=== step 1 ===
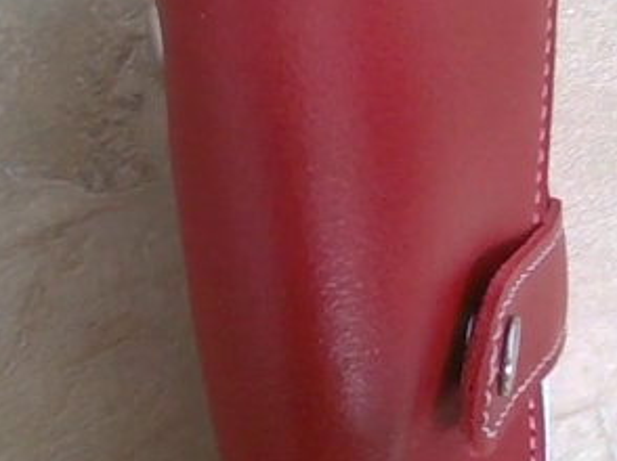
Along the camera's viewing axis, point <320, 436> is 7.0 centimeters out.
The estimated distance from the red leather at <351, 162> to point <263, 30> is 1.3 centimeters.
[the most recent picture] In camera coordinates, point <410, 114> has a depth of 7.8 centimeters.
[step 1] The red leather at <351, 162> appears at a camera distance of 7.0 centimeters.
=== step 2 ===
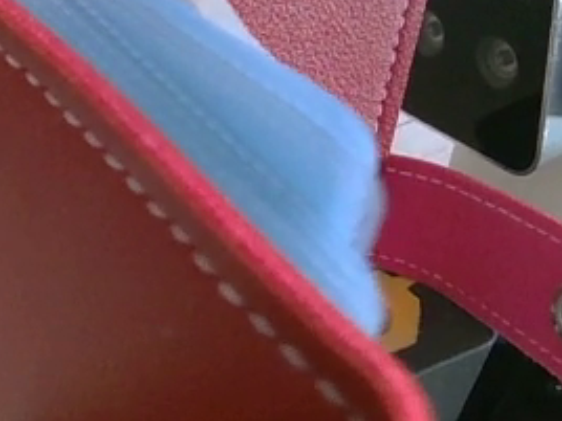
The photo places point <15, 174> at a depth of 7.1 centimeters.
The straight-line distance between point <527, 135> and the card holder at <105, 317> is 10.8 centimeters.
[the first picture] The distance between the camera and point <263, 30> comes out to 6.7 centimeters.
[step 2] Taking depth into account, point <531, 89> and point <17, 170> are 10.5 centimeters apart.
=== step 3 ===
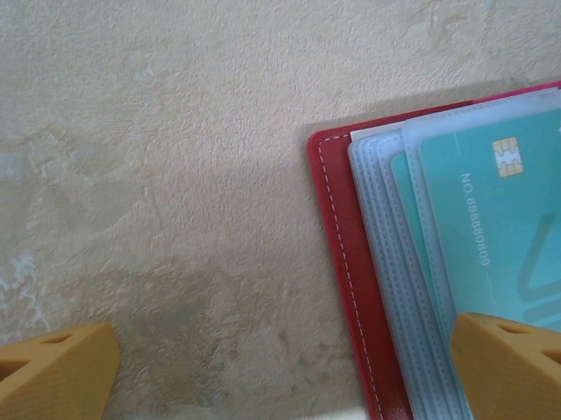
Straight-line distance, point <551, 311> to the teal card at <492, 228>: 3.2 centimeters.
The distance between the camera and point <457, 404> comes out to 10.1 centimeters.
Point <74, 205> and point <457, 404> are 12.6 centimeters apart.
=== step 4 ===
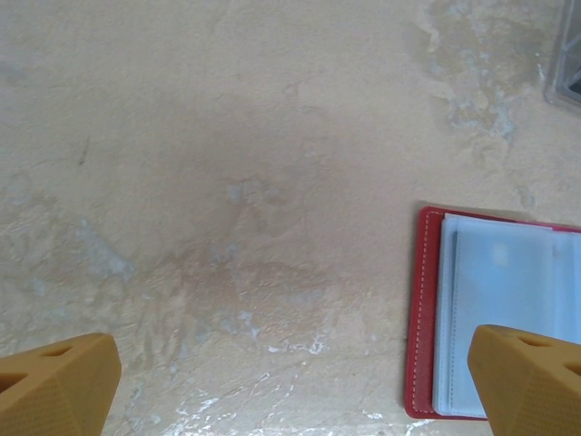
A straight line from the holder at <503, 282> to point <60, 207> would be 22.1 centimeters long.
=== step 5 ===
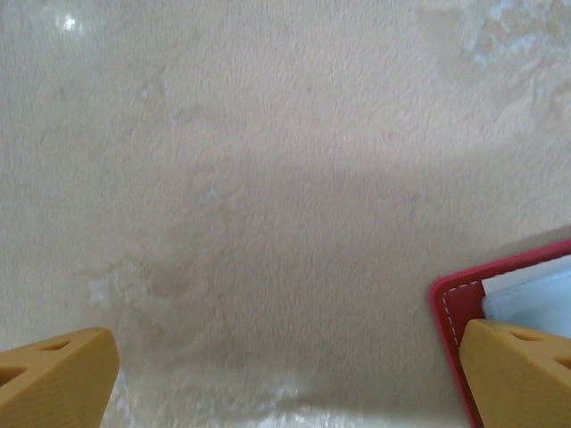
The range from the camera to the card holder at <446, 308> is 9.7 centimeters.
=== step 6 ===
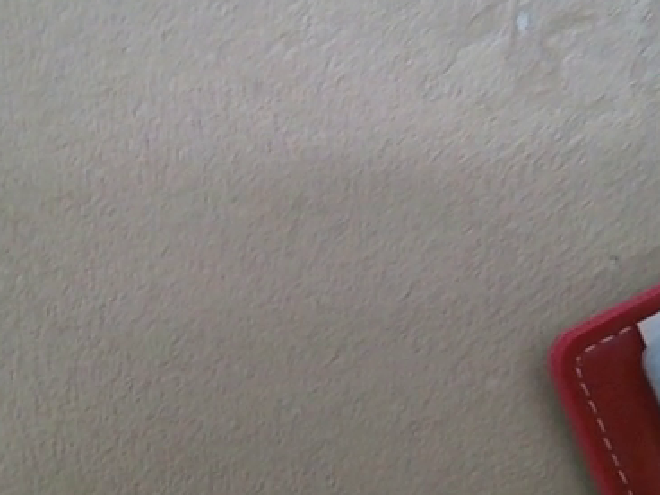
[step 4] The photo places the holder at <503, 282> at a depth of 18.1 centimeters.
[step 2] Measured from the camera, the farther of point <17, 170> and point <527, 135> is point <527, 135>.
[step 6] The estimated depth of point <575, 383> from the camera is 10.3 centimeters.
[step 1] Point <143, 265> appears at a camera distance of 10.6 centimeters.
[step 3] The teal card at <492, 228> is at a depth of 9.8 centimeters.
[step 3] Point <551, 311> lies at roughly 10.1 centimeters from the camera.
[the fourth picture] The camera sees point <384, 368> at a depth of 17.7 centimeters.
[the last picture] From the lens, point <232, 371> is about 10.4 centimeters away.
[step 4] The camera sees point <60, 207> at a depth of 16.3 centimeters.
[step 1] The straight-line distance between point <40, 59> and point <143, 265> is 2.8 centimeters.
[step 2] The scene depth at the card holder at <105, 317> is 6.7 centimeters.
